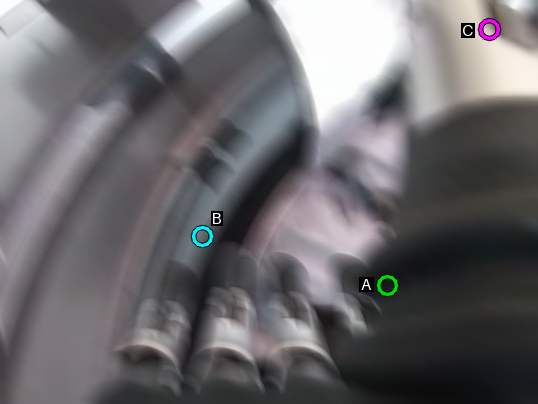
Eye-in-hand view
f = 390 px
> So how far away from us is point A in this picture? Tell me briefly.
2.4 in from the camera.
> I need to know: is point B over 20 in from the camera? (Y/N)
N
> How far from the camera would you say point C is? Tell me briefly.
I'd estimate 2.8 in.
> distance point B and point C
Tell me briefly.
Best guess: 7.9 in.
